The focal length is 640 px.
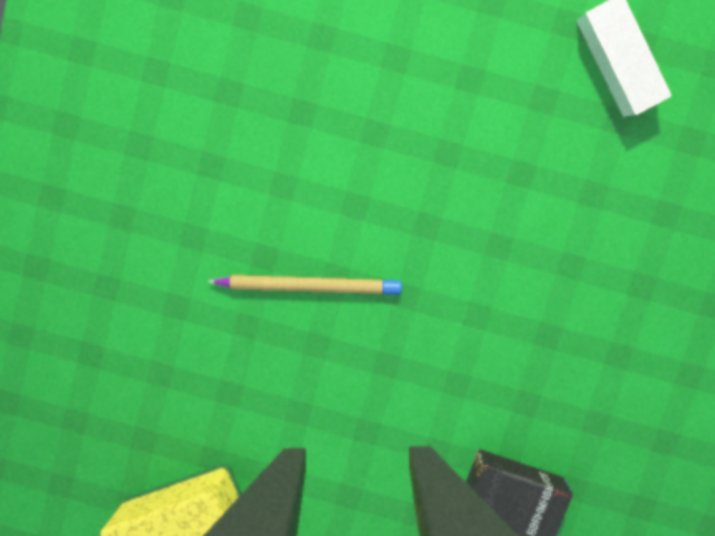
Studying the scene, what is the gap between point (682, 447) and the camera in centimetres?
38.1

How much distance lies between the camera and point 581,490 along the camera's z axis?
389 millimetres

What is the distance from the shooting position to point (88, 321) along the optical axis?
0.386 metres

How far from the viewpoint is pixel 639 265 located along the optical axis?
1.194 feet

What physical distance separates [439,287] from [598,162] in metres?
0.114

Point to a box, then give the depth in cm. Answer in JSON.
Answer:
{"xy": [522, 497], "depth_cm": 36.8}

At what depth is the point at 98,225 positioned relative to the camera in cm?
37.5

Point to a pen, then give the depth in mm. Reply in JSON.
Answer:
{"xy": [310, 285], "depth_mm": 367}

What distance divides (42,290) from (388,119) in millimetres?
228

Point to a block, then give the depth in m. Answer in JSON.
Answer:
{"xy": [623, 57], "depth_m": 0.327}

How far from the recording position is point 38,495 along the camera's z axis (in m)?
0.406

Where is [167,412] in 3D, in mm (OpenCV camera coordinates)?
(-114, 87, 393)

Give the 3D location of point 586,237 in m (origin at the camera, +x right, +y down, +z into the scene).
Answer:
(0.132, -0.018, 0.363)

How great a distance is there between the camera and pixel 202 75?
1.172ft

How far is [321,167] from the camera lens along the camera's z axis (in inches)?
14.29
